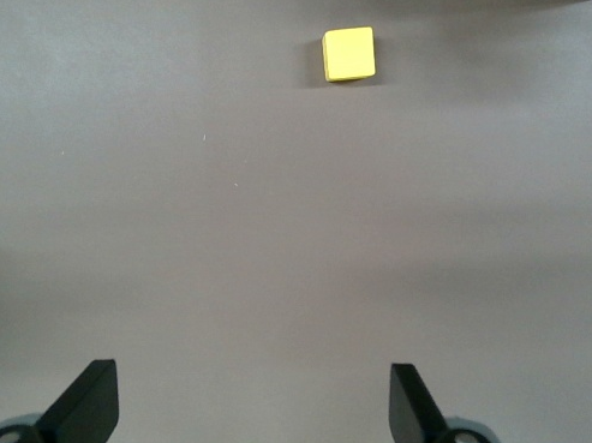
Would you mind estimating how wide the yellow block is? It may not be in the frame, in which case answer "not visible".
0.055 m

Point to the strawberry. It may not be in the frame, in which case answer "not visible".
not visible

